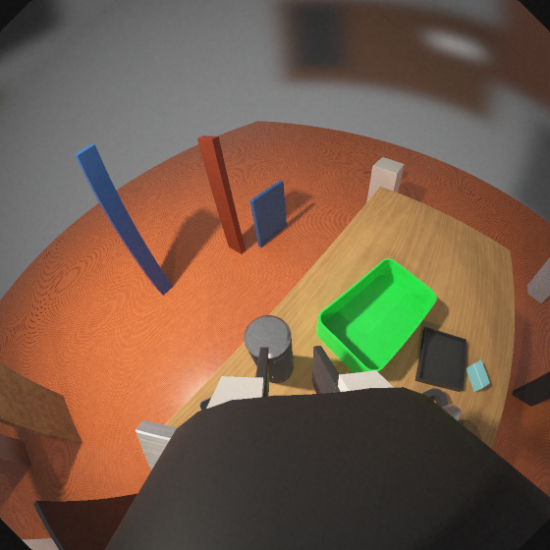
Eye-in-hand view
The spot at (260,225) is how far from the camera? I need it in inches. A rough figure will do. The spot at (260,225) sits about 67 inches away.
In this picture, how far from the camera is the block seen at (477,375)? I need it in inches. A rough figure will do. Estimated at 10 inches.
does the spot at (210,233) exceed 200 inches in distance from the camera no
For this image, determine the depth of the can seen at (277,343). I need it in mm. The camera is 235 millimetres from the can seen at (277,343).
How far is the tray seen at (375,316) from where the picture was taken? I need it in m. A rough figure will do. Maybe 0.38 metres.
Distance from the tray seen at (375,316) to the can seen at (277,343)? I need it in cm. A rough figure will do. 23 centimetres
